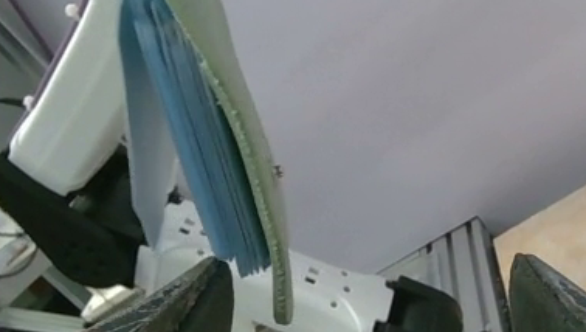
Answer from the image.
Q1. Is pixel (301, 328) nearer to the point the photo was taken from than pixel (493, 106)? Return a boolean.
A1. True

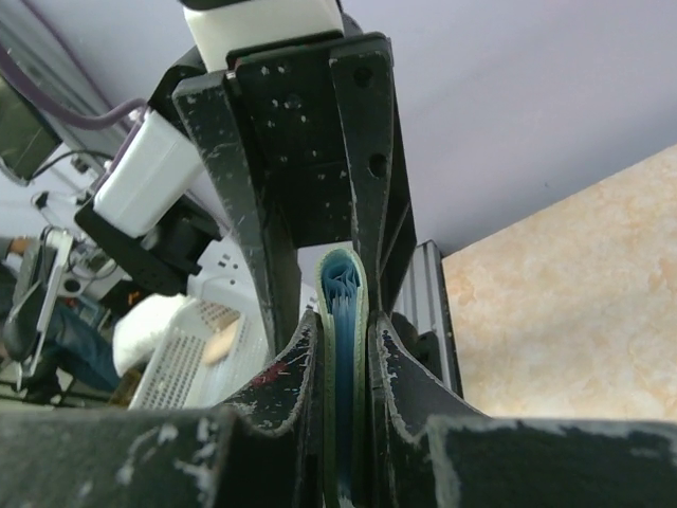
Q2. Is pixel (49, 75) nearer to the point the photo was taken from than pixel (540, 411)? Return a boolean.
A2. False

